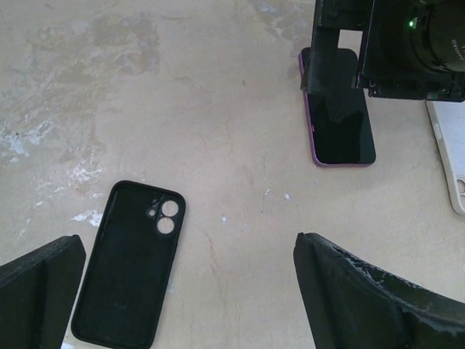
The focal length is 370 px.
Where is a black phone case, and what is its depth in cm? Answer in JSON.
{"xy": [120, 303], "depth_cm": 33.6}
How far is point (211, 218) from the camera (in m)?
0.369
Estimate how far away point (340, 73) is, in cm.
42.1
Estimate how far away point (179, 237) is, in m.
0.361
